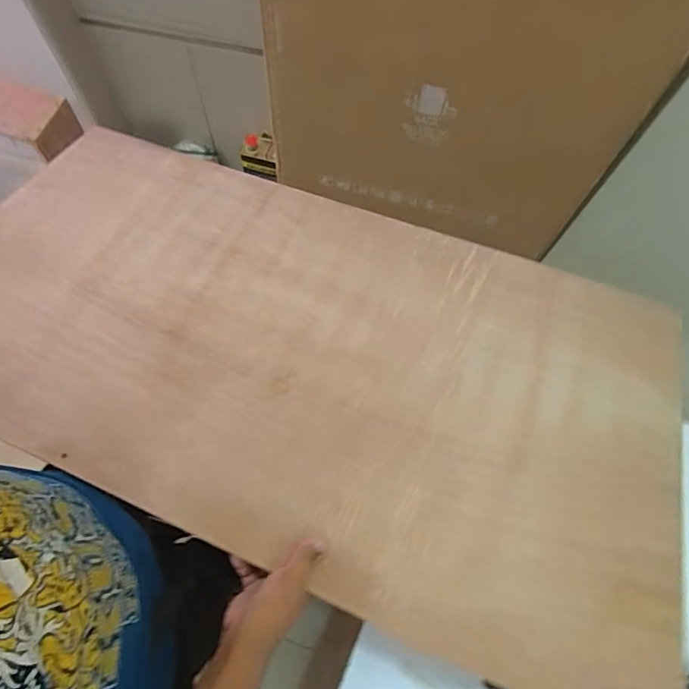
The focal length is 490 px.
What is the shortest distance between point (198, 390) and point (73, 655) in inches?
15.57

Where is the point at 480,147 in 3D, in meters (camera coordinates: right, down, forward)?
(0.304, -0.456, 1.168)

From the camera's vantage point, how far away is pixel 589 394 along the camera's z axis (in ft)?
2.37

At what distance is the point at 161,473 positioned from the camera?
0.58m

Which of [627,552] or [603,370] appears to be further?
[603,370]

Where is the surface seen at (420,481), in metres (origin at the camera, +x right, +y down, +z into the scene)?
(0.089, 0.169, 0.623)

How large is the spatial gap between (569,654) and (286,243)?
650 millimetres

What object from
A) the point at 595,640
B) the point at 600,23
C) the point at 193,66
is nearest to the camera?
the point at 595,640

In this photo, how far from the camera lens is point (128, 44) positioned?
1.40 meters

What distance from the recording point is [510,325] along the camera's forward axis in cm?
78.0

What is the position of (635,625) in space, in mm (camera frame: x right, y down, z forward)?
(305, 300, 565)

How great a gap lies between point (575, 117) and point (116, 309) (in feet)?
3.17

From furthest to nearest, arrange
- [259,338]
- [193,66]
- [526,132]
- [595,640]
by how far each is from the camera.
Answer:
[193,66] > [526,132] > [259,338] > [595,640]

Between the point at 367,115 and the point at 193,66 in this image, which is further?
the point at 193,66

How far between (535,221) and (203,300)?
86.8 centimetres

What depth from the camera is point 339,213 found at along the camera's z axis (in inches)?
34.80

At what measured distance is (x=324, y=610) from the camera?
1.35 meters

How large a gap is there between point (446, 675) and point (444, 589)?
0.13m

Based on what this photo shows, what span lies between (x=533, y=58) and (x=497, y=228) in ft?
1.30

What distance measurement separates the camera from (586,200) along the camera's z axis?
1.15m

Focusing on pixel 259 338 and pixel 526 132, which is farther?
pixel 526 132

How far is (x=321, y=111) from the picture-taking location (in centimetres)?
115.4

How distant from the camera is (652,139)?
1006 mm
